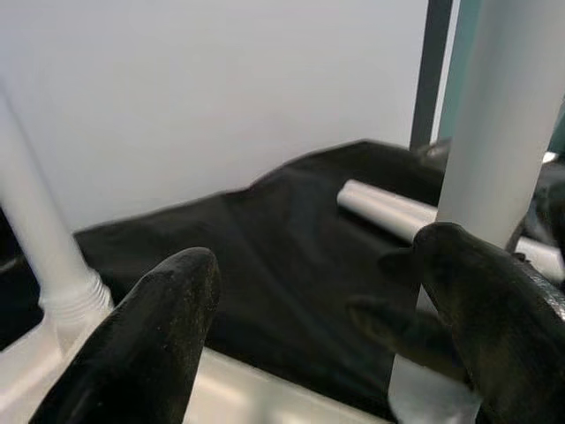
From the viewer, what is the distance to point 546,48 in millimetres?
110

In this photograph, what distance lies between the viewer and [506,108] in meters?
0.119

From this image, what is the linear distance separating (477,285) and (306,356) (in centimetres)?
25.0

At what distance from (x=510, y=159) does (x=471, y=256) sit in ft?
0.217

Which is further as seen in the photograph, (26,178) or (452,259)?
(26,178)

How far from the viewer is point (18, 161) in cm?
23.5

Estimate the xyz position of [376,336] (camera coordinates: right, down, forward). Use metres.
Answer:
(0.045, 0.060, 0.173)

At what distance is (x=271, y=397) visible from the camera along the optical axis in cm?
26.6

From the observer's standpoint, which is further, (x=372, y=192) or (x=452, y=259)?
(x=372, y=192)

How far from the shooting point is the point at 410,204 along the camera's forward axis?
44.6 centimetres

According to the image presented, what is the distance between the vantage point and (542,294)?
64 mm

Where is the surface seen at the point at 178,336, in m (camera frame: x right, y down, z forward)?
(-0.020, 0.024, 0.069)

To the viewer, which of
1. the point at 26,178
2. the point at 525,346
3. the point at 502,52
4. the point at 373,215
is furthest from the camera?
the point at 373,215

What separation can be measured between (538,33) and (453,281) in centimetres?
8.6

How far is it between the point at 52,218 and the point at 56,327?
0.289 ft

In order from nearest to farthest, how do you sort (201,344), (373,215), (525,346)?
(525,346), (201,344), (373,215)

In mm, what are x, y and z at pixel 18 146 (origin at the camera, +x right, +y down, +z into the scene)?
(-174, -44, 233)

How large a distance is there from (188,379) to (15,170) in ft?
0.769

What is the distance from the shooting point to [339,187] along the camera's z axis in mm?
549

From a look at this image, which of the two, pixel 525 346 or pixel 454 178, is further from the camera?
pixel 454 178

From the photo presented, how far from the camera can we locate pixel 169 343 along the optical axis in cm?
6.5

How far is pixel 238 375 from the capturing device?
282 mm

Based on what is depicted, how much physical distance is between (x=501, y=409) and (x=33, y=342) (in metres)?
0.347
